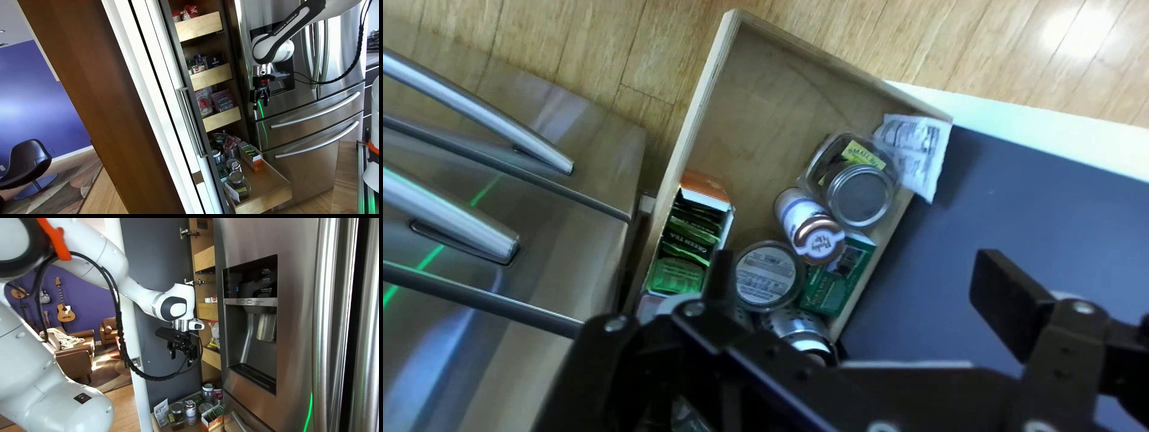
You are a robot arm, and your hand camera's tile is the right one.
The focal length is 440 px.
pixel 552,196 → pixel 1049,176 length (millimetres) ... 543
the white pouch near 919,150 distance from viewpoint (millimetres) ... 611
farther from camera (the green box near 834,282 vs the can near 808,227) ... green box
